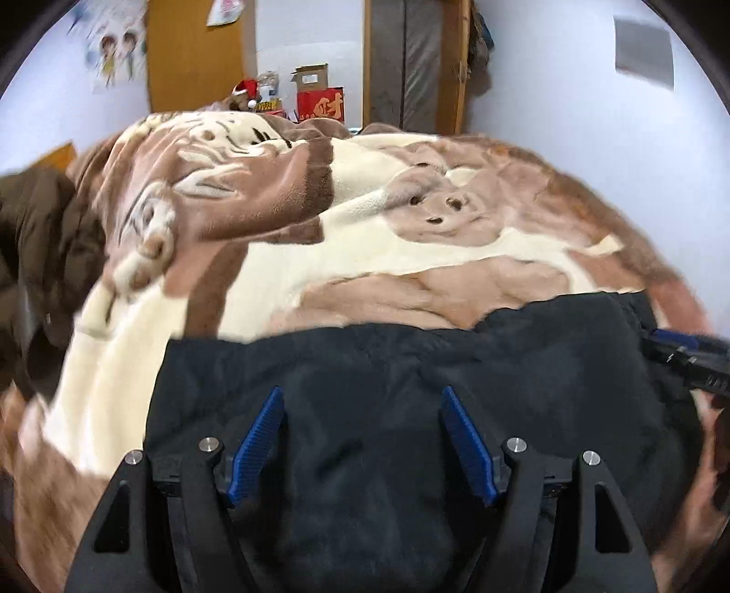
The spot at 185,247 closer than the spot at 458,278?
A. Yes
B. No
B.

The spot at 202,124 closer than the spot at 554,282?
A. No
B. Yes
A.

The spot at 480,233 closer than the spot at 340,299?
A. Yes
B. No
B.

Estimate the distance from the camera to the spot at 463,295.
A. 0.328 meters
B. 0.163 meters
A.

